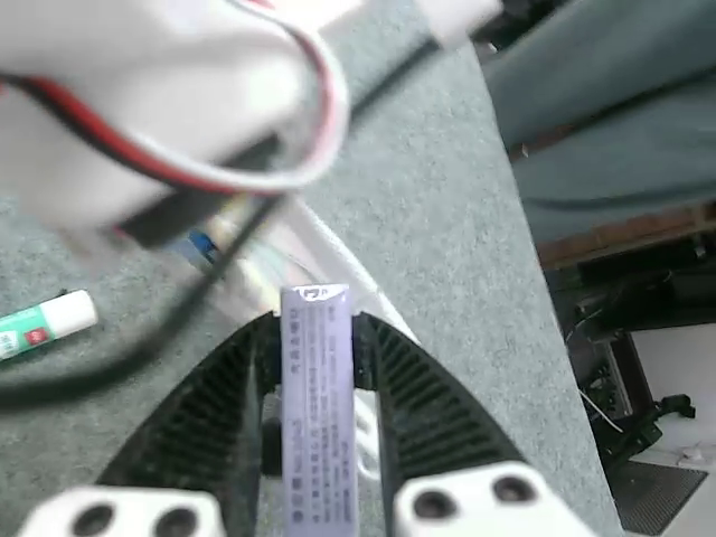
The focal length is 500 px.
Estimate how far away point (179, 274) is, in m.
0.30
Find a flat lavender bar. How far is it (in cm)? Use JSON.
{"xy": [316, 425], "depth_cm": 12.3}
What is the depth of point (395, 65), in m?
0.43
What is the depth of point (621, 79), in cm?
71.1
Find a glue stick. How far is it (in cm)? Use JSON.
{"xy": [34, 327], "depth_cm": 24.9}
